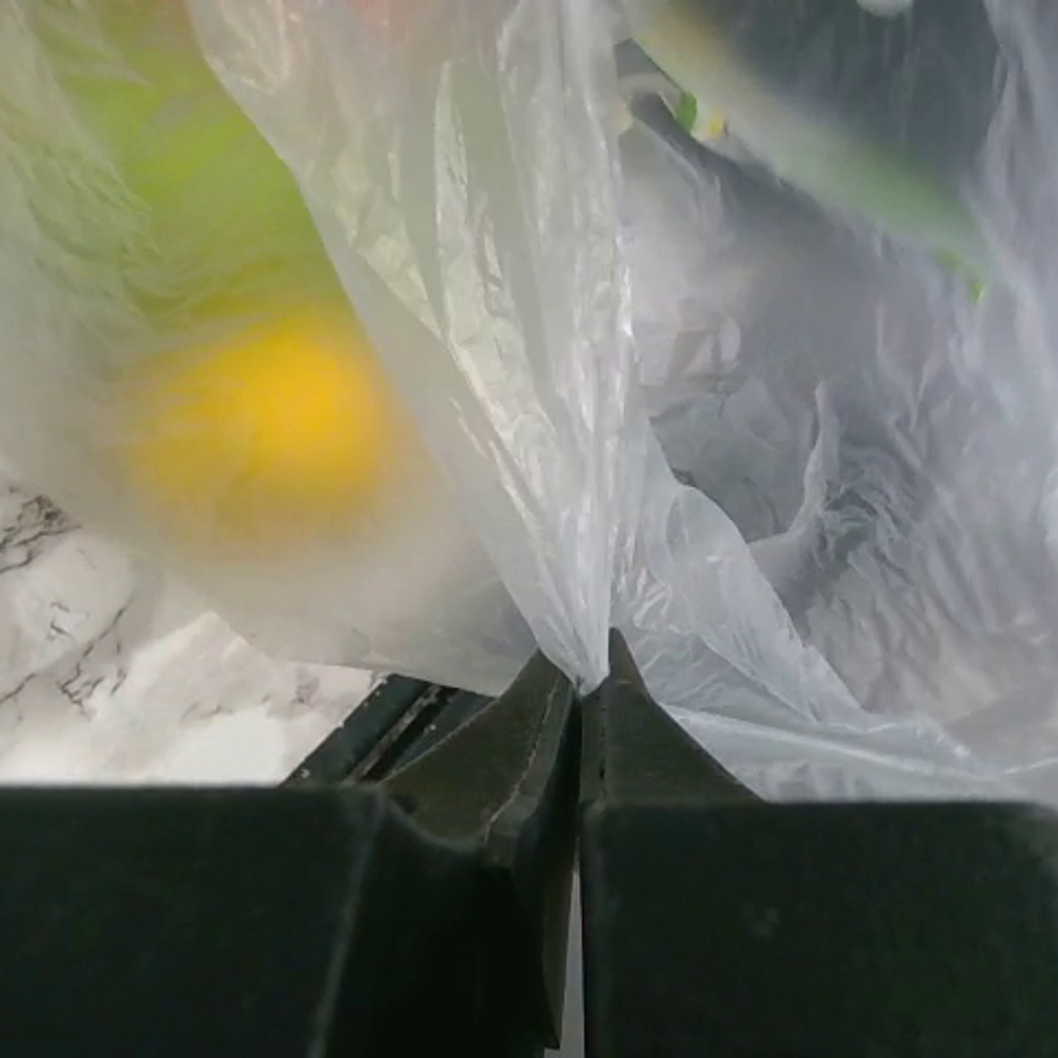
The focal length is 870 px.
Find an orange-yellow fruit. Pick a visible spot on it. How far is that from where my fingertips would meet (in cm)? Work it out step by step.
Where the fingertips would meet: pixel (585, 648), depth ~ 14.9 cm
Orange-yellow fruit: pixel (267, 439), depth ~ 23.6 cm
Forward = object depth - fingertip depth = 23.6 - 14.9 = 8.7 cm
Right of the fingertips ~ -9.1 cm
Down from the fingertips ~ -4.6 cm
Distance = sqrt(forward**2 + right**2 + down**2) = sqrt(8.7**2 + (-9.1)**2 + (-4.6)**2) = 13.4 cm
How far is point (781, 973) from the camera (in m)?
0.029
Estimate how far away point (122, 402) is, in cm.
23.2
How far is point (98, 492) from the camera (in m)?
0.235
